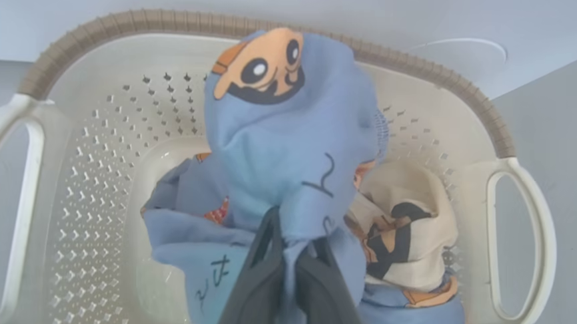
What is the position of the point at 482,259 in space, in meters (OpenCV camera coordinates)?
(0.126, 0.064, 0.207)

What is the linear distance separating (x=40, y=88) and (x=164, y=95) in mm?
71

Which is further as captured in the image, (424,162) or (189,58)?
(424,162)

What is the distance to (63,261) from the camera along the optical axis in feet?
0.579

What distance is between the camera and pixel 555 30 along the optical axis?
0.669 ft

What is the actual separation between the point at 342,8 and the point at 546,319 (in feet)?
1.167

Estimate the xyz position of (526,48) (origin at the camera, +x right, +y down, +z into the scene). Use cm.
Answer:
(17.4, -8.3, 22.8)

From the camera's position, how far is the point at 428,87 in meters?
0.204

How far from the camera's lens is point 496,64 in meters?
0.254

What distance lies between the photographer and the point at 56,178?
0.168 metres

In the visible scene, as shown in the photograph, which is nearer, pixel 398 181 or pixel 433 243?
pixel 433 243

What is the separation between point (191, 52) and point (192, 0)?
0.088ft

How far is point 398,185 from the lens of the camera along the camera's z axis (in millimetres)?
230

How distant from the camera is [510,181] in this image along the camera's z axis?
0.202 meters

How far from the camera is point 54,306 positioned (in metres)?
0.169

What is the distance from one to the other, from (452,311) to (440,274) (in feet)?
0.076

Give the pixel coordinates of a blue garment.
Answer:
(287, 124)
